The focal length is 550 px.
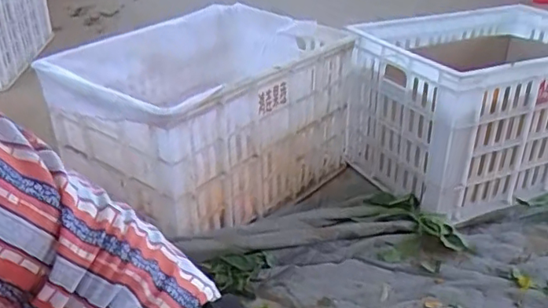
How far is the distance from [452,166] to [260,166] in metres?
0.34

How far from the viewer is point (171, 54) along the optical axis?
1.20 metres

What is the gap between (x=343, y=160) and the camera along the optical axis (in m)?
1.23

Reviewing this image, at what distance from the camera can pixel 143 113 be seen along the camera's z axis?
79.4 centimetres

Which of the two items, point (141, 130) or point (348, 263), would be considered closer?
point (141, 130)

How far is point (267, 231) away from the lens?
91.2 centimetres

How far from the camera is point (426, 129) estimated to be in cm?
97.0

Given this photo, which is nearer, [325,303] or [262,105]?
[325,303]

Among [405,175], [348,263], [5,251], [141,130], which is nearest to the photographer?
[5,251]

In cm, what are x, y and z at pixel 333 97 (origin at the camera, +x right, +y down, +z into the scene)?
(13.0, -12.4, 119.6)

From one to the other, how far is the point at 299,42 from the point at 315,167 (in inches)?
11.33

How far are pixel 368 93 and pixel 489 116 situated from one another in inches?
10.84

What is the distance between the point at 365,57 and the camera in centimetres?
112.8

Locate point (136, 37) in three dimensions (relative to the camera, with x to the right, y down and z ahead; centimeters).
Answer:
(-28.3, -24.0, 114.9)

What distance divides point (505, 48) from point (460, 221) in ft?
1.65

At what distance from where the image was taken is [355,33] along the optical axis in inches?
44.55

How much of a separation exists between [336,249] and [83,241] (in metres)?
0.73

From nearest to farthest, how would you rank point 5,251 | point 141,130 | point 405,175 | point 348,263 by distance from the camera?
1. point 5,251
2. point 141,130
3. point 348,263
4. point 405,175

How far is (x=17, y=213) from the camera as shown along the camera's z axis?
9.04 inches

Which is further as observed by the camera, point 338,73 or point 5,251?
point 338,73

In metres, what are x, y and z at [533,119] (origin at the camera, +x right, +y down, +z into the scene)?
(0.463, -0.061, 0.969)

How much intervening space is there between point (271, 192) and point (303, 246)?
16.2 cm

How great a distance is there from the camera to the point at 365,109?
3.792ft
